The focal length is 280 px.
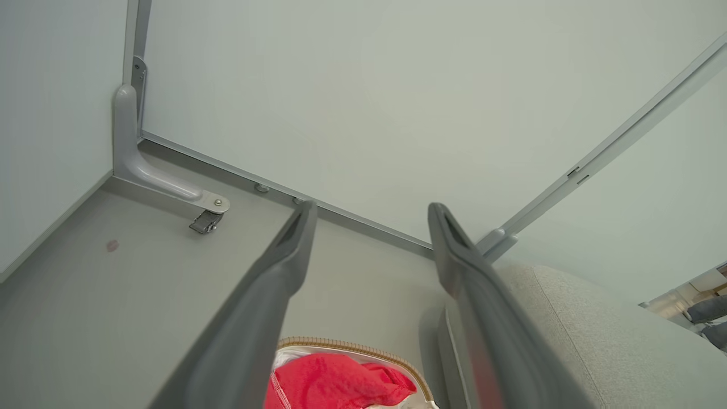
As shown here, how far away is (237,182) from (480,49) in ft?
2.125

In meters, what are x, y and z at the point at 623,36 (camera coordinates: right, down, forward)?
(0.494, -0.305, 0.497)

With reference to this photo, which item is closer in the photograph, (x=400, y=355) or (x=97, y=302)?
(x=97, y=302)

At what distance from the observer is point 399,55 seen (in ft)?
1.679

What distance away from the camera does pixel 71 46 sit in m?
0.284

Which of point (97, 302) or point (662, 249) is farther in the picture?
point (662, 249)

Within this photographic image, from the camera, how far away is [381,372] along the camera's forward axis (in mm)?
420

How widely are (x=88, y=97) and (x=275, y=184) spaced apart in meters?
0.388

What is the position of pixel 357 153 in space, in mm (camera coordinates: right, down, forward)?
(-16, -98, 644)

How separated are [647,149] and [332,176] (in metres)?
0.800

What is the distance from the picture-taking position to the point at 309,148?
2.060 ft

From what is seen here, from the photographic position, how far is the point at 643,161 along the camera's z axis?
688mm

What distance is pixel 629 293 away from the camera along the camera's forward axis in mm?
1115

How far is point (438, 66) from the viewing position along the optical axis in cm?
52.7

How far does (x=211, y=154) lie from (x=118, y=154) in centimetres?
18.3

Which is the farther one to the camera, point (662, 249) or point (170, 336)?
point (662, 249)

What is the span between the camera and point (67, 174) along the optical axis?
1.206ft

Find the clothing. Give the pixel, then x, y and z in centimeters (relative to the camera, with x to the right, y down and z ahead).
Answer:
(334, 380), at (-4.2, 25.9, 37.9)
